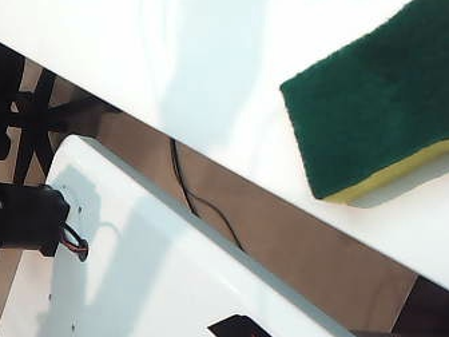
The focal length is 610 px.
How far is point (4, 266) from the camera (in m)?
2.580
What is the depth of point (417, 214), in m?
0.300
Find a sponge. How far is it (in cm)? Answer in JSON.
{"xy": [428, 86], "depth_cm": 27.5}
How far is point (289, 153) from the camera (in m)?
0.369
